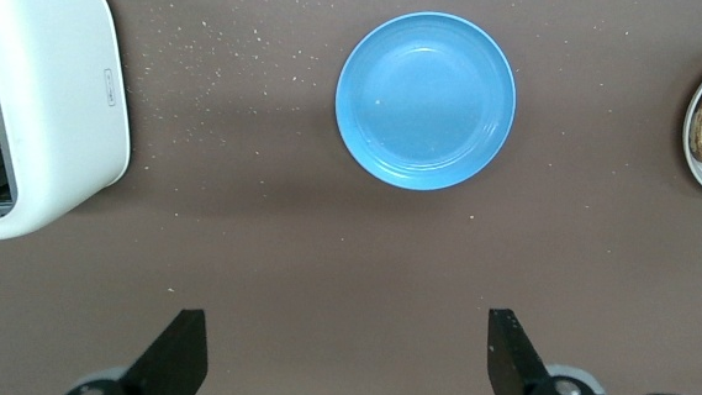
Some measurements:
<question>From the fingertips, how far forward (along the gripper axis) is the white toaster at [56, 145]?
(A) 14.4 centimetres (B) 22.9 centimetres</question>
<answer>B</answer>
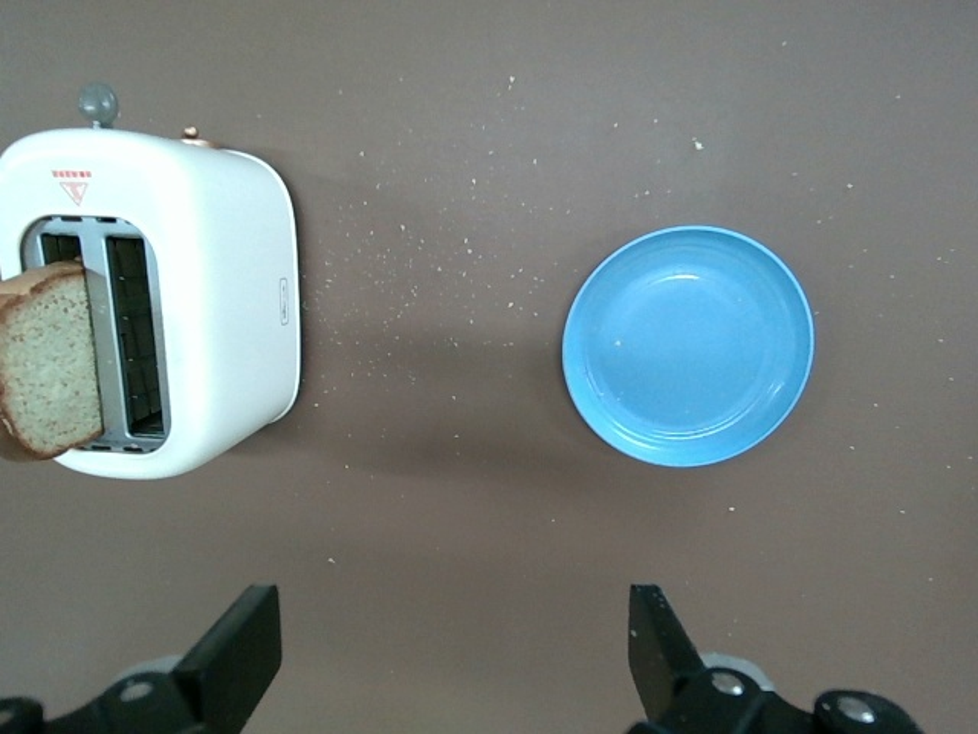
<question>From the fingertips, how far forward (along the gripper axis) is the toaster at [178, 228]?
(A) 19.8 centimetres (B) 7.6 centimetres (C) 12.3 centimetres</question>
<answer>A</answer>
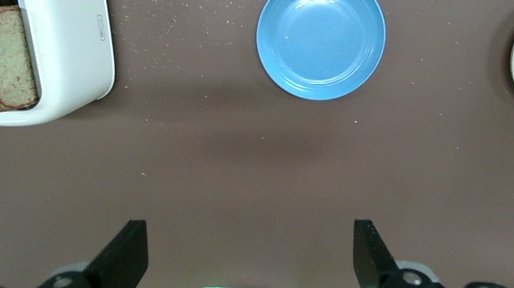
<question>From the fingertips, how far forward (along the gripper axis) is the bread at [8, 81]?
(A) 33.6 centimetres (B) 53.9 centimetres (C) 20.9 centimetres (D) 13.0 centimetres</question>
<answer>C</answer>
